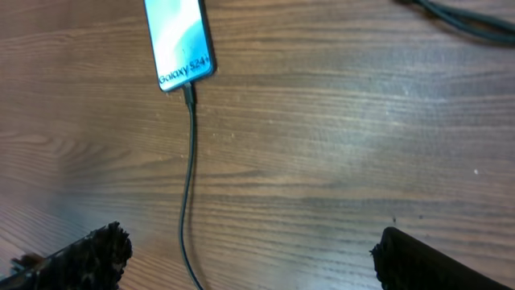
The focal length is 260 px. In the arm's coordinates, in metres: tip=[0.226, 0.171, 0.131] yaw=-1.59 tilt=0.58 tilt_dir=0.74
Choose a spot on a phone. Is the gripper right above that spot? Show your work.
Phone: pixel (175, 16)
Where the gripper would land: (324, 181)
Gap right in the picture ≈ -0.158 m
Gap up in the picture ≈ 0.168 m
Picture right, in the arm's axes = (cos(yaw), sin(yaw)) = (cos(-1.59), sin(-1.59)) = (-0.019, -1.000)
Picture up, in the arm's axes = (-sin(yaw), cos(yaw)) = (1.000, -0.019)
Move = gap right × picture right + gap up × picture up = -0.158 × (-0.019, -1.000) + 0.168 × (1.000, -0.019) = (0.171, 0.155) m
Target = tip + move = (0.226, 0.171) + (0.171, 0.155) = (0.397, 0.326) m
Distance to move = √(0.171² + 0.155²) = 0.231 m
Lined up (within 0.02 m)? 0.231 ≥ 0.02, so no
